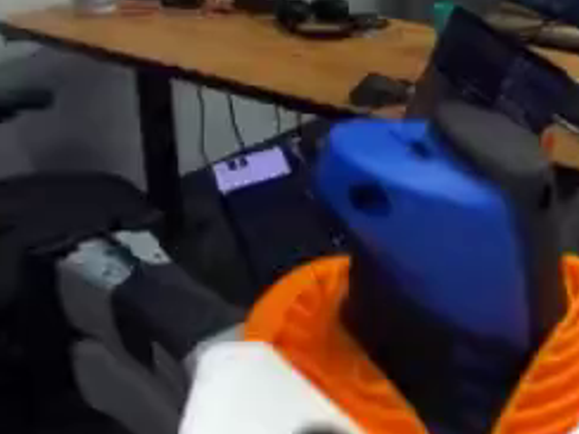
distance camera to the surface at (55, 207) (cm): 200
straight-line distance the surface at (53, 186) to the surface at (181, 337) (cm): 166
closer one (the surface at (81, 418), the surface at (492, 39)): surface at (492, 39)
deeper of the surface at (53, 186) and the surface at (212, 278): surface at (212, 278)
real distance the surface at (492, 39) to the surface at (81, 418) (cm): 150
